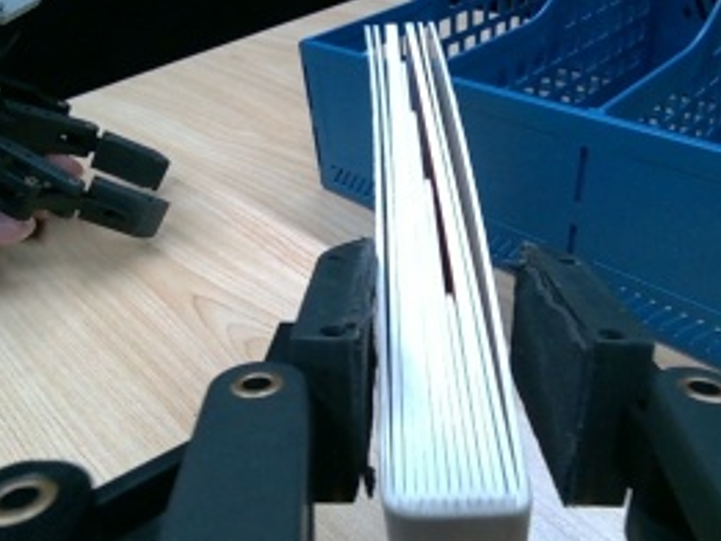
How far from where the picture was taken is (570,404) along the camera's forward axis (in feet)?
0.256

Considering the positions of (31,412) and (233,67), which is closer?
(31,412)

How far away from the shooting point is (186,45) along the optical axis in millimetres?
1294

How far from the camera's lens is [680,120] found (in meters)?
0.286

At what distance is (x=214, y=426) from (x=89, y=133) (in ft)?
1.108

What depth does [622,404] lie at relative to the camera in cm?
7.4

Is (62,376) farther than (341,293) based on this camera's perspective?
Yes

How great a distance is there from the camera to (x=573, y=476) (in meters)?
0.079

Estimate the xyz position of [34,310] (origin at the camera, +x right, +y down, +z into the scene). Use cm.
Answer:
(-16.1, 2.0, 30.6)

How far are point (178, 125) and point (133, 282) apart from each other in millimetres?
193

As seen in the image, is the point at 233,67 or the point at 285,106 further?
the point at 233,67

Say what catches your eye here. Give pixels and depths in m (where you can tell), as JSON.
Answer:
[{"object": "rack", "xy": [667, 202], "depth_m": 0.210}, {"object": "book", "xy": [421, 150]}]

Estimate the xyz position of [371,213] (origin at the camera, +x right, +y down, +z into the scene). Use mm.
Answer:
(7, -32, 341)

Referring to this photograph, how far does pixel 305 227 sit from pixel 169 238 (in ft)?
0.252

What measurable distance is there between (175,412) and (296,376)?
0.621 feet

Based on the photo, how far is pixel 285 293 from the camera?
11.60 inches

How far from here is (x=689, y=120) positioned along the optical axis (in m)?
0.296

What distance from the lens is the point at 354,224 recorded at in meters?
0.335
